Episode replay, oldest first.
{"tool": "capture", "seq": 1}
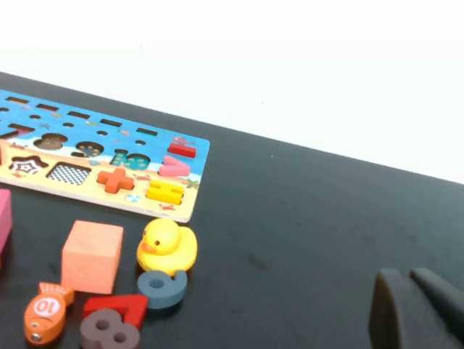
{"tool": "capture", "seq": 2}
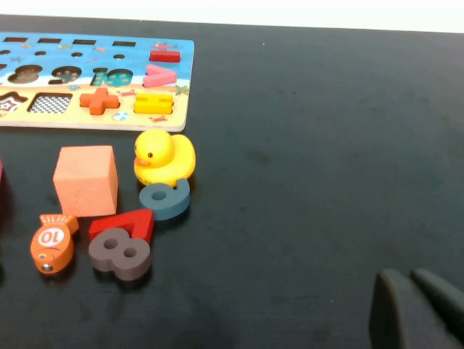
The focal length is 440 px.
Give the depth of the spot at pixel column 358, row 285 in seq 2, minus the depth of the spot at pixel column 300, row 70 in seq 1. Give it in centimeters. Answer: -28.5 cm
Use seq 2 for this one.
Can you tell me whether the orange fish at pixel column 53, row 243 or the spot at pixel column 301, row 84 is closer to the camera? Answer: The orange fish at pixel column 53, row 243
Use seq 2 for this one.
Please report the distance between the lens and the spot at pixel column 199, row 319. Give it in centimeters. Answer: Around 24.1 cm
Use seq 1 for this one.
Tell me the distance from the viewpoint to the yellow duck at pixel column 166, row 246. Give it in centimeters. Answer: Around 31.1 cm
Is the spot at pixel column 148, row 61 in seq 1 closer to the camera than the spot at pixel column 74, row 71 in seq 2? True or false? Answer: False
